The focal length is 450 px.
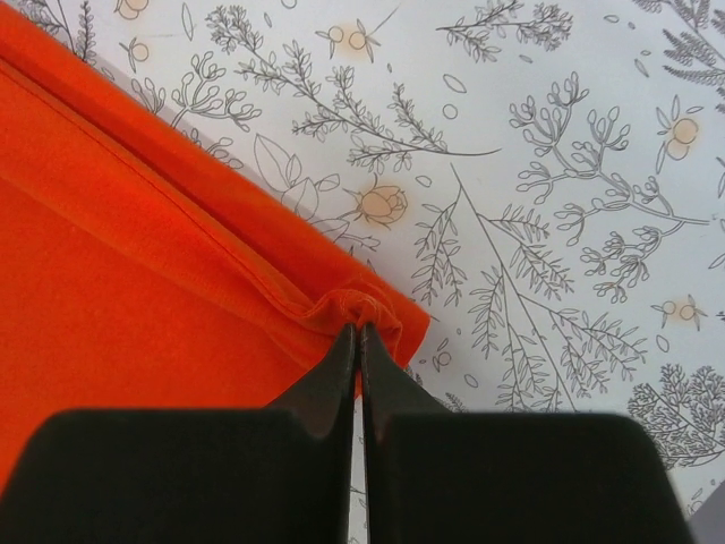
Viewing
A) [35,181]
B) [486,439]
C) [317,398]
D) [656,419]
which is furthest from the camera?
[656,419]

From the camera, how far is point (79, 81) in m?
0.174

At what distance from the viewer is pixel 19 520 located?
1.15 inches

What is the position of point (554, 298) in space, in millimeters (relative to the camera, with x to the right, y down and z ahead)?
(85, 10, 198)

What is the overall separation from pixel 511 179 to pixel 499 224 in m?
0.020

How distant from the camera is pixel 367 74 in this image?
0.183 metres

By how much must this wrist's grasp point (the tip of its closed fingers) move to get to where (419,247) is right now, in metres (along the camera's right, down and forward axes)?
(0.026, -0.032, 0.044)

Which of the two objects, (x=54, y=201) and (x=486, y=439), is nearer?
(x=486, y=439)

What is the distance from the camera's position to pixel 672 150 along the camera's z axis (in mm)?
190

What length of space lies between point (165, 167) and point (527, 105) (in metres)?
0.151

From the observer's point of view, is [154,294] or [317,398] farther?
[154,294]

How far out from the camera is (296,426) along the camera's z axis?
40 mm

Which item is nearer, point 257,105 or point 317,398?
point 317,398

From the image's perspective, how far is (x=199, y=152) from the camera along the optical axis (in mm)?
179

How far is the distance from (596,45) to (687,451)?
19.0 centimetres

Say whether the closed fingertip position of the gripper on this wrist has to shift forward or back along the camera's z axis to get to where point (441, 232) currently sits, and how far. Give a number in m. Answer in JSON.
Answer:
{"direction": "forward", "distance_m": 0.044}

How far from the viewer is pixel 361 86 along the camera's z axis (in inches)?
7.24

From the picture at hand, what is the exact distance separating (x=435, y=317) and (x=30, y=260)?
6.84 inches

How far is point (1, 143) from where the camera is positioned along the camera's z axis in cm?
17.2

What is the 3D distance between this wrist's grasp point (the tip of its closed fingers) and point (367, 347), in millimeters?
30

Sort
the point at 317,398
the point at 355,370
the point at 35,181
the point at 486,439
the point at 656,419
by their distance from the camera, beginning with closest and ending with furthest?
the point at 486,439 < the point at 317,398 < the point at 355,370 < the point at 35,181 < the point at 656,419

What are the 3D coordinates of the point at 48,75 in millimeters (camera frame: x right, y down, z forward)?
(-124, -79, 173)

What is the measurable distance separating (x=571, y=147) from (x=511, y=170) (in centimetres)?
2.8

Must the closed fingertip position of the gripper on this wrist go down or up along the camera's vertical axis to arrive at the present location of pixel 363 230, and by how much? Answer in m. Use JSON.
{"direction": "up", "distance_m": 0.039}

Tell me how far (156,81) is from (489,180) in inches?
5.70

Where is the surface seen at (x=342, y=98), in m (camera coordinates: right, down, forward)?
(-0.008, -0.074, 0.184)

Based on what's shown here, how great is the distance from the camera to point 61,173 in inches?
6.85
